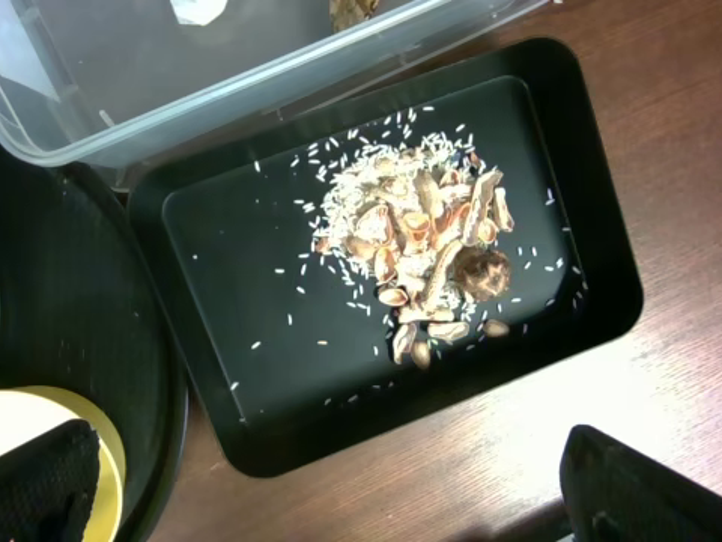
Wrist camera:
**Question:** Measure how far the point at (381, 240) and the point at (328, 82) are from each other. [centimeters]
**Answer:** approximately 10.0cm

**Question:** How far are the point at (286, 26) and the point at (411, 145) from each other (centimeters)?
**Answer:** approximately 10.6cm

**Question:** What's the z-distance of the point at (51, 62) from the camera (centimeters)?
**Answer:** approximately 26.7cm

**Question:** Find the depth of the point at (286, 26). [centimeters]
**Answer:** approximately 29.6cm

